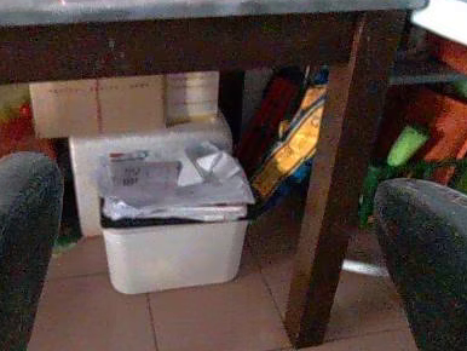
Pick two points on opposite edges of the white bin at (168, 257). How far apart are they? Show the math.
Physical size ≈ 27.2 cm
Edges: (108, 261), (241, 254)
Size in pixels = √((241 - 108)² + (261 - 254)²) = 133 px
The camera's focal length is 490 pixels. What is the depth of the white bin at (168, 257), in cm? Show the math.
Distance from the camera = focal length × physical size / size in pixels = 490 × 27.2 / 133 = 100.2 cm
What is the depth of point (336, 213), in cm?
76.7
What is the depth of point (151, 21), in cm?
53.5
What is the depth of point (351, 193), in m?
0.748
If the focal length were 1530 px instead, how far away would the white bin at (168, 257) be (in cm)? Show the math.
Distance from the camera = focal length × physical size / size in pixels = 1530 × 27.2 / 133 = 312.9 cm
